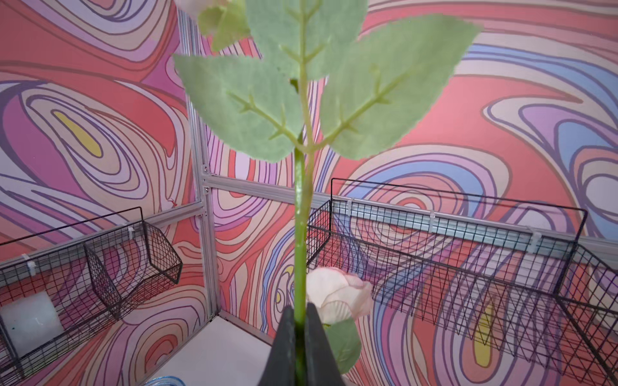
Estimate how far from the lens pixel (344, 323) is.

Roughly 206 millimetres from the viewpoint.

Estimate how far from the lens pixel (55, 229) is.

Roughly 402 millimetres from the viewpoint.

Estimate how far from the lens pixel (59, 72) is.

Roughly 404 millimetres from the viewpoint.

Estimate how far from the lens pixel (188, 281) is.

Roughly 710 millimetres from the viewpoint.

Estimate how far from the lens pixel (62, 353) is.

Roughly 351 millimetres from the viewpoint.

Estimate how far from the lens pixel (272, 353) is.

Roughly 67 millimetres from the viewpoint.

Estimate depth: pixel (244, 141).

About 73 millimetres from the camera.

